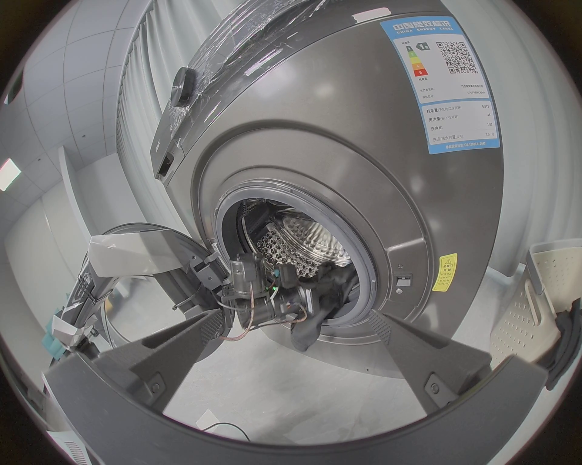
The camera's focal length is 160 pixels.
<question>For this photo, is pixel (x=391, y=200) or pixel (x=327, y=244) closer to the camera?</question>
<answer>pixel (x=391, y=200)</answer>
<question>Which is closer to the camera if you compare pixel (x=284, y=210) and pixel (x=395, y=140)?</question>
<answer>pixel (x=395, y=140)</answer>
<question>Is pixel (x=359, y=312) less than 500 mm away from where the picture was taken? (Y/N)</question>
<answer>Y</answer>
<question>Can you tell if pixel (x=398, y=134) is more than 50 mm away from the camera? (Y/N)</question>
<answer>Y</answer>
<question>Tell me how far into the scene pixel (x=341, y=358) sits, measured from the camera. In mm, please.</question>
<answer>370 mm</answer>
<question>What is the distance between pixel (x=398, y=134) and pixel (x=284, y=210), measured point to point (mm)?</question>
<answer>511 mm</answer>
